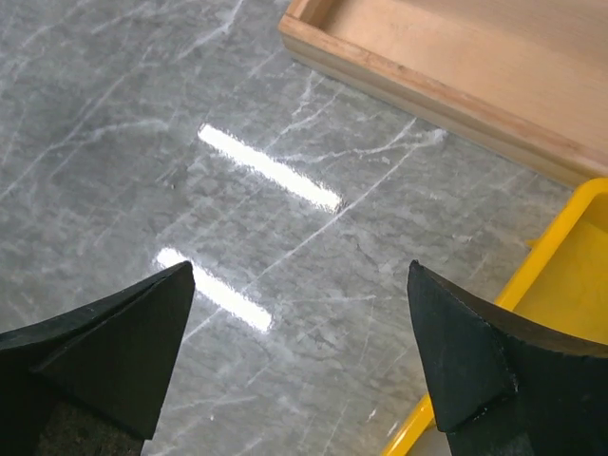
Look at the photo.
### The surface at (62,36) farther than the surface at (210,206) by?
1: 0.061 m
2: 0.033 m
1

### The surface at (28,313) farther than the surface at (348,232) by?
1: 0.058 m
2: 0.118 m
1

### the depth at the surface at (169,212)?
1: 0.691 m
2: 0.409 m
2

